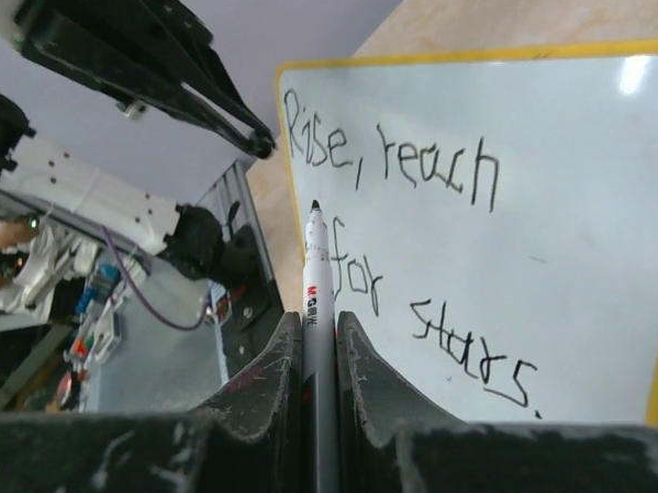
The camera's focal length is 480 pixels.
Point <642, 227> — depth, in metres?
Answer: 0.202 m.
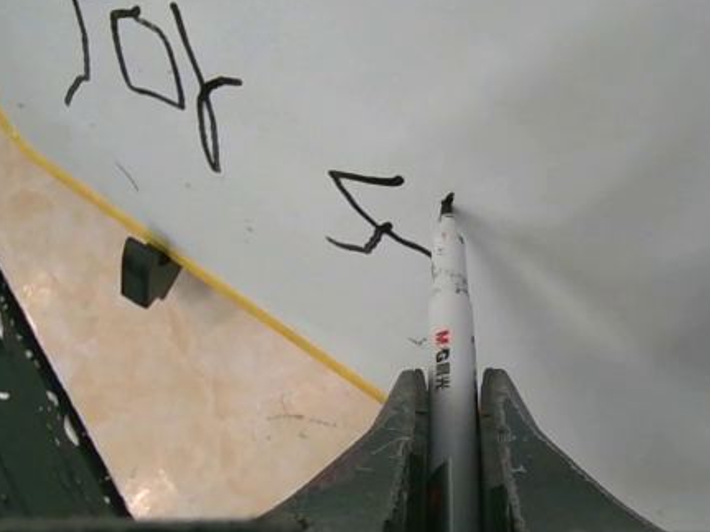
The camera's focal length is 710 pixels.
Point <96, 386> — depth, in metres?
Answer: 0.353 m.
